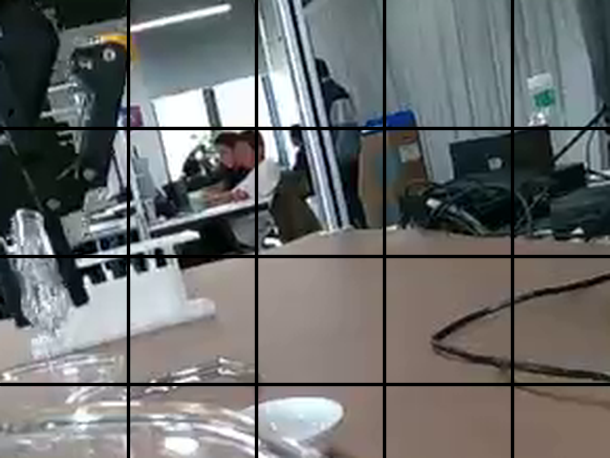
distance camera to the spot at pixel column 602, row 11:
120.5 cm.
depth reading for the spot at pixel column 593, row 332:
55.7 cm.
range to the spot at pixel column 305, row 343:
69.5 cm.
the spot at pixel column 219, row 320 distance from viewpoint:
88.4 cm.
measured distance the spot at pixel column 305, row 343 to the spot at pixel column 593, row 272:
25.3 cm.
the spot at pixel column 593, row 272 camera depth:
73.7 cm.
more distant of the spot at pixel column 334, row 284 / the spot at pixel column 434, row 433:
The spot at pixel column 334, row 284.
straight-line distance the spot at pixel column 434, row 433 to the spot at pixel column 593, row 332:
17.6 cm.
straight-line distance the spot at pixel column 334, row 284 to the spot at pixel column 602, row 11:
56.0 cm.
